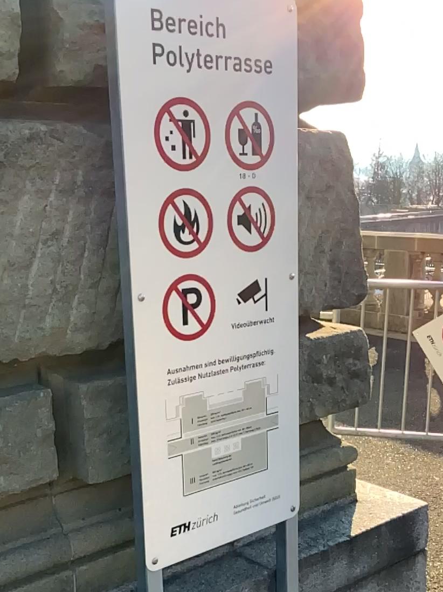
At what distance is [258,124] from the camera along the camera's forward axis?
175 cm

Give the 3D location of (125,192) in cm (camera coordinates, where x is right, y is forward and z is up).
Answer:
(-17, 154, 18)

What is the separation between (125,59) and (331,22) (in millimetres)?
758

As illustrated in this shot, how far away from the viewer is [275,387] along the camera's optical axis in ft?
6.12

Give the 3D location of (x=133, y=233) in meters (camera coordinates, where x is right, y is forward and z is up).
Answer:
(-0.16, 1.55, 0.11)

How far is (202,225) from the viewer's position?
1.67 metres

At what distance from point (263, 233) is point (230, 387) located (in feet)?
1.07

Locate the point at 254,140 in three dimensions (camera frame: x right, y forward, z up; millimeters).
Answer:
(67, 1745, 309)

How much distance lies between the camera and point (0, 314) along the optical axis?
161 cm

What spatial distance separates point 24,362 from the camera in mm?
1668

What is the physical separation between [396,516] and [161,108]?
4.24 ft

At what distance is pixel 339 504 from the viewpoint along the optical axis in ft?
7.42

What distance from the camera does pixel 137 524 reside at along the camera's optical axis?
5.46 ft

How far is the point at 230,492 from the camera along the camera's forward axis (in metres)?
1.79

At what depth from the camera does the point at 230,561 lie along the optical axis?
6.23 feet
